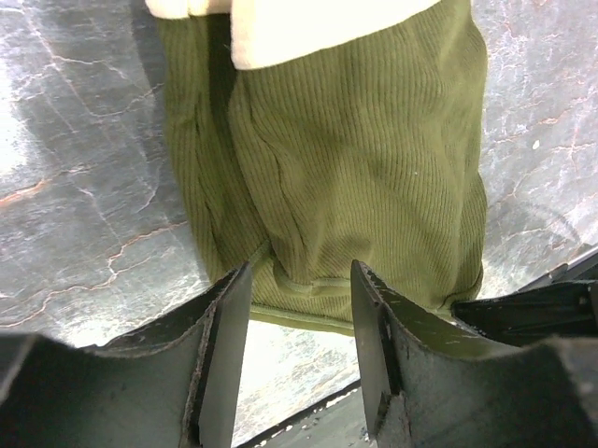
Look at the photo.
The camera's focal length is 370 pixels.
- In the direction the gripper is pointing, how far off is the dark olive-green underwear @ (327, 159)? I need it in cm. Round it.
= 3
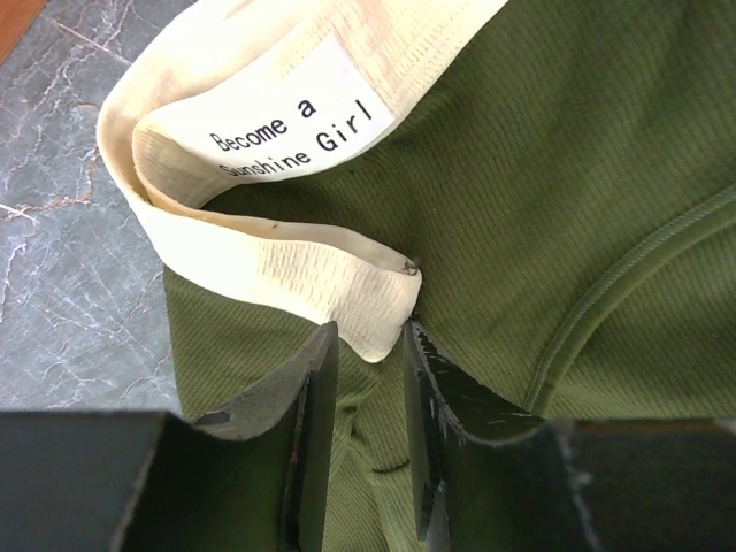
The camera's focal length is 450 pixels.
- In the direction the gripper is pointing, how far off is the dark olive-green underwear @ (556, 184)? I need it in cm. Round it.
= 2
